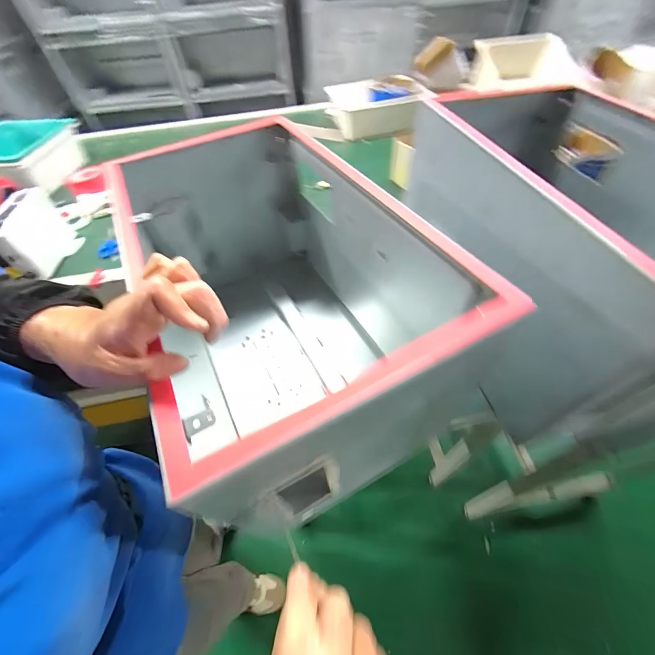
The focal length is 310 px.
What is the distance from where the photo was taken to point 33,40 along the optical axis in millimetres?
1333

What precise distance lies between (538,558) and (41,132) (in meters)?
2.21

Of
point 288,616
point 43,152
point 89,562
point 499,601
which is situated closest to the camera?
point 288,616

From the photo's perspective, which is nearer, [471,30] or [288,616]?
[288,616]

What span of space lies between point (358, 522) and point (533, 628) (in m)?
0.51

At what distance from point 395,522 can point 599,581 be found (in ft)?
1.78

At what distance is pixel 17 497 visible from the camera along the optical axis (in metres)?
0.18

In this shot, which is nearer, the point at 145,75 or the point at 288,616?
the point at 288,616

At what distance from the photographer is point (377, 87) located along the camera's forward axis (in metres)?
1.15

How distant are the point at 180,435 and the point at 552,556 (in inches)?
46.96

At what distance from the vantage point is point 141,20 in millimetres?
1298

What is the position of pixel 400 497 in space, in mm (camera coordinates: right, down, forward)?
(259, 607, 1090)

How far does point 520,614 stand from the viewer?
2.670ft

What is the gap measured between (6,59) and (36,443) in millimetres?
2086

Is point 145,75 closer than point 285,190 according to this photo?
No

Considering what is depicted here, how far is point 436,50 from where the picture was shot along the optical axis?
1.22 meters

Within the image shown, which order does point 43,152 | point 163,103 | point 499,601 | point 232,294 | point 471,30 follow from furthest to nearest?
point 163,103 → point 471,30 → point 43,152 → point 499,601 → point 232,294

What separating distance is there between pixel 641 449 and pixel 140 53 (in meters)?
2.53

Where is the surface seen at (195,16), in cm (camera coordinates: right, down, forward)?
(-60.4, -142.0, 139.7)

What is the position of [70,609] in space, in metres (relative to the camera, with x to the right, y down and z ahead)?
(-0.149, 0.164, 0.178)

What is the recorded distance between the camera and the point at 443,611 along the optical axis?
846 mm

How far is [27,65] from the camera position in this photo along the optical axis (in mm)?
1384

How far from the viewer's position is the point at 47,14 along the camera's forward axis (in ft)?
4.15
